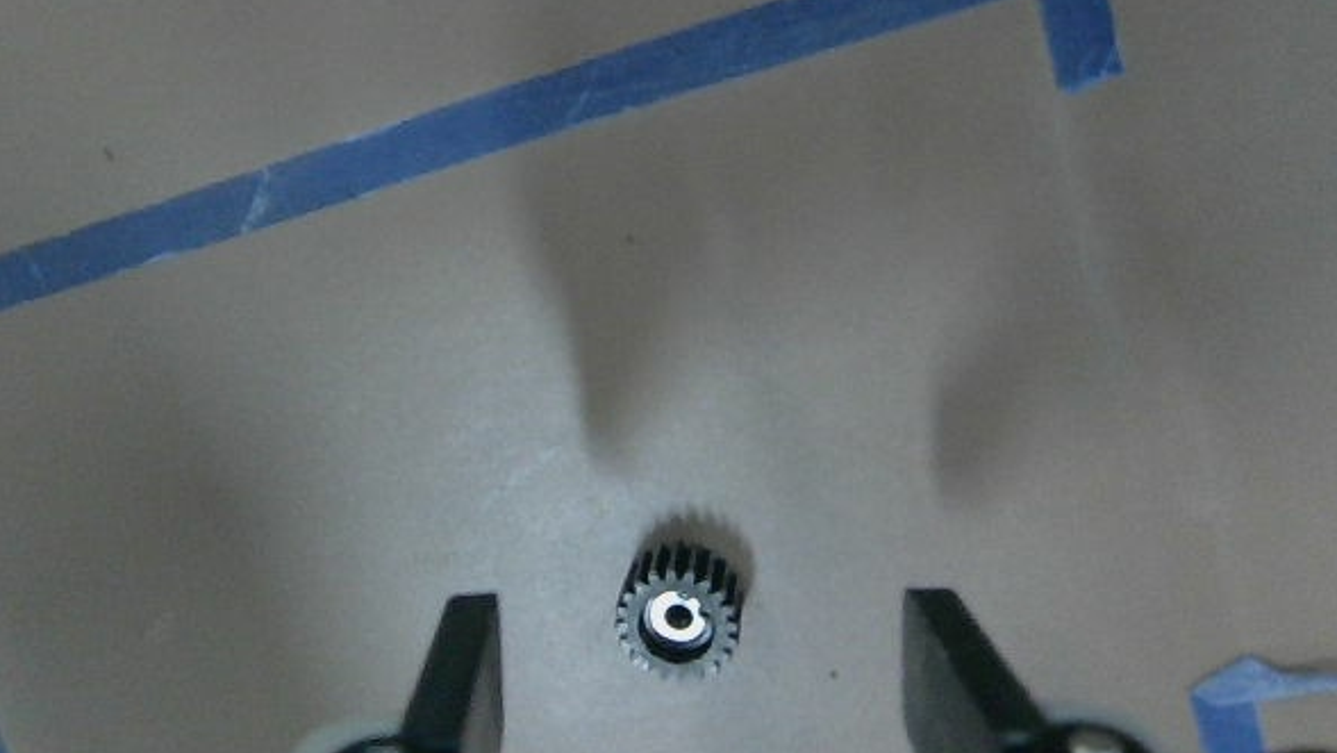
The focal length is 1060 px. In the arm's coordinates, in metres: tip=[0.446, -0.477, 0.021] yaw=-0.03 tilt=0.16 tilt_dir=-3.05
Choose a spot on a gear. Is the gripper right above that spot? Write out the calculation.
Gear: pixel (678, 610)
Going straight down, the gripper lands at: (711, 576)
Error right in the picture: about -0.006 m
Error up in the picture: about -0.007 m
Picture right, in the arm's axes = (cos(yaw), sin(yaw)) = (cos(-0.03), sin(-0.03)) = (1.000, -0.030)
Picture up, in the arm's axes = (-sin(yaw), cos(yaw)) = (0.030, 1.000)
Move = error right * picture right + error up * picture up = -0.006 * (1.000, -0.030) + (-0.007) * (0.030, 1.000) = (-0.006, -0.007) m
New position = tip + move = (0.446, -0.477) + (-0.006, -0.007) = (0.440, -0.484) m
Length of the move = sqrt((-0.006)^2 + (-0.007)^2) = 0.009 m
Lined up (within 0.02 m)? 0.009 < 0.02, so yes
